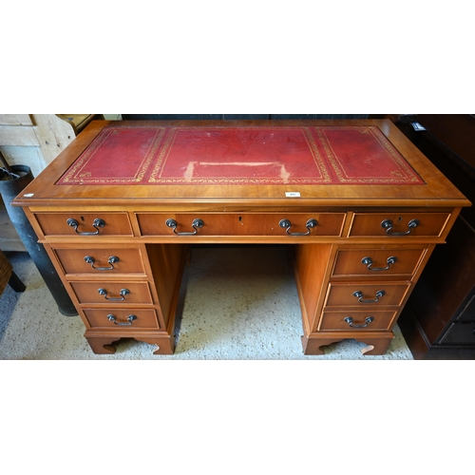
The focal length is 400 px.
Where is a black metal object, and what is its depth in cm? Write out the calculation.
Location: (289, 226)
Edges: (280, 226), (317, 225)
Apparent span = √((317 - 280)² + (226 - 225)²) = 37 px
Real span ≈ 9.9 cm
Distance from the camera = focal length × real span / apparent span = 400 × 9.9 / 37 = 107.0 cm
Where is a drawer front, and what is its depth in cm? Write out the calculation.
Location: (241, 224)
Edges: (139, 224), (342, 224)
Apparent span = 342 - 139 = 203 px
Real span ≈ 54.7 cm
Distance from the camera = focal length × real span / apparent span = 400 × 54.7 / 203 = 107.8 cm
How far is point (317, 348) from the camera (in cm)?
140.6
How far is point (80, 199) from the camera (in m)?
1.027
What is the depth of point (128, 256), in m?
1.153
